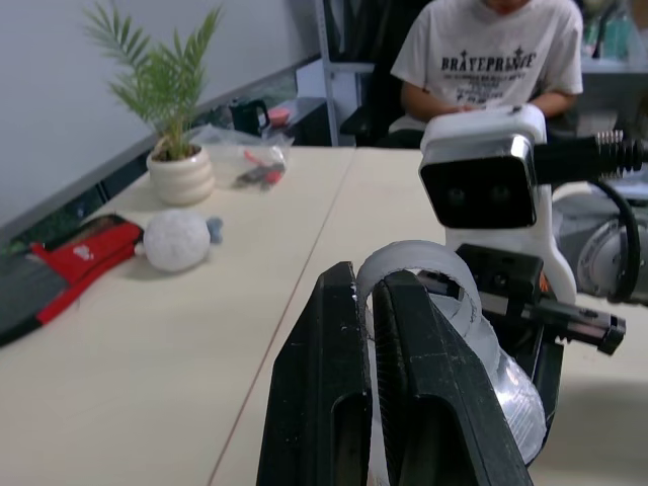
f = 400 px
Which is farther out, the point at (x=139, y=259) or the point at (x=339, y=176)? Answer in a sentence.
The farther one is the point at (x=339, y=176).

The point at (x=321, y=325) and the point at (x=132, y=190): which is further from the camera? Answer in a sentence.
The point at (x=132, y=190) lies farther out.

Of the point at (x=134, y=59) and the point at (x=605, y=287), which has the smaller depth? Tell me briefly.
The point at (x=605, y=287), by the look of it.

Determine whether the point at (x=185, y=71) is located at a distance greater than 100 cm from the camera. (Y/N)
N

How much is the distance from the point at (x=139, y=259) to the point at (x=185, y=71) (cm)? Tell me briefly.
Roughly 27.4 cm in a straight line.

